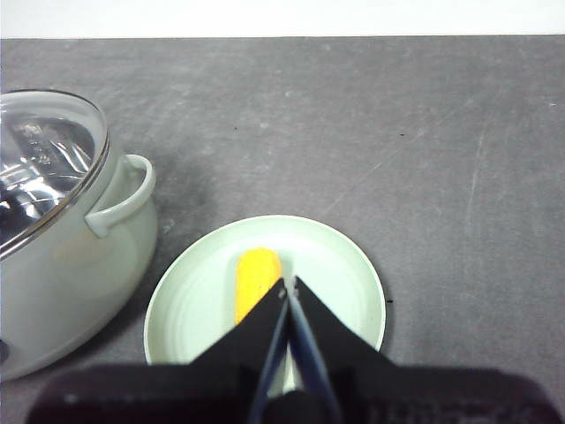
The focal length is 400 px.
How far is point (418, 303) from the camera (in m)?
0.348
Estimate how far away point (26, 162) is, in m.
0.411
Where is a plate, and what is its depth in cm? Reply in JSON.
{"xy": [191, 313], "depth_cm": 35.8}
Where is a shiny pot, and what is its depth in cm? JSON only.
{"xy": [79, 216], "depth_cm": 28.4}
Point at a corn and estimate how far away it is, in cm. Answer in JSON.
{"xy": [259, 269], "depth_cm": 34.0}
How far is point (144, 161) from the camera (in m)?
0.324
